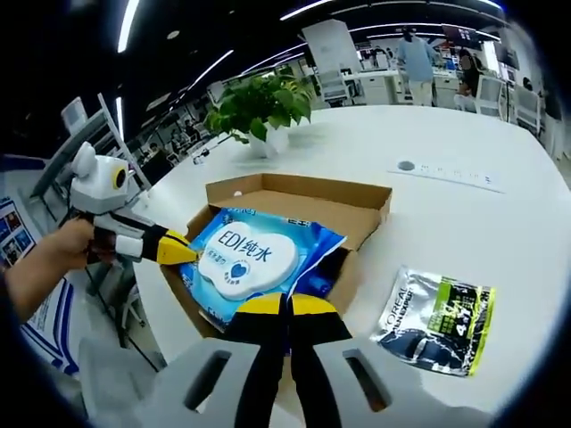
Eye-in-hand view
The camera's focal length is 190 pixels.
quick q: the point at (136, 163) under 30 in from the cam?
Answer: No.
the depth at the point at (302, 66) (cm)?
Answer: Approximately 455.1 cm.
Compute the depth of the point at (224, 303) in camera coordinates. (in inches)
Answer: 5.3 in from the camera.
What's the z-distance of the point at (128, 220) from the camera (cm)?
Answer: Somewhere near 17.6 cm.
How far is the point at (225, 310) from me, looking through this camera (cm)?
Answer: Its depth is about 13.3 cm.
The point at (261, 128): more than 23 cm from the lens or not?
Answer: Yes.
